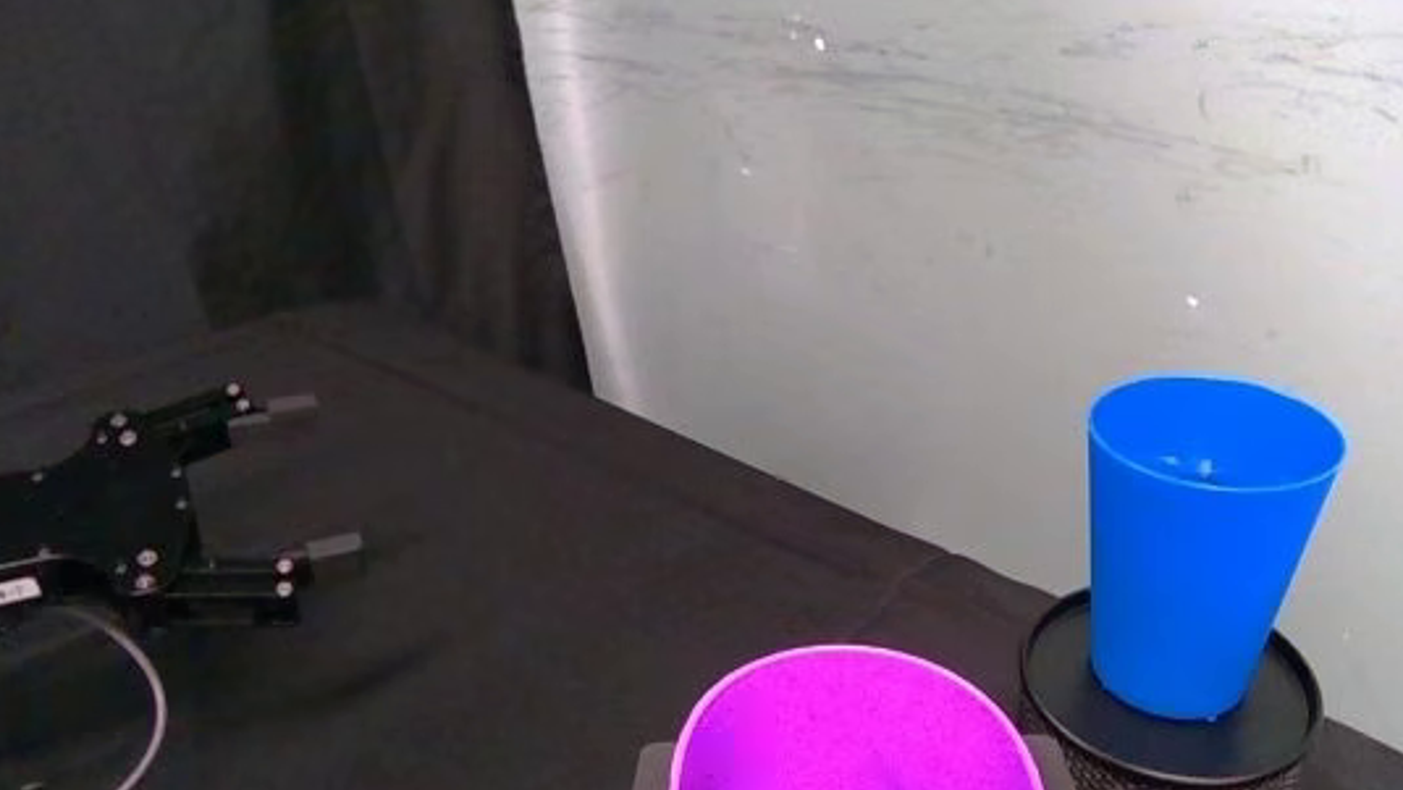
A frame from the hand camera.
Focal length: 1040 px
[request] How far away does the blue cup sit from the point where this was shot? [m]
[reply] It's about 0.255 m away.
[request] I'm wondering whether the blue cup is less wide than 0.1 m.
[reply] yep
[request] Estimate the physical length of the blue cup from the picture. [m]
[reply] Roughly 0.094 m at its longest.
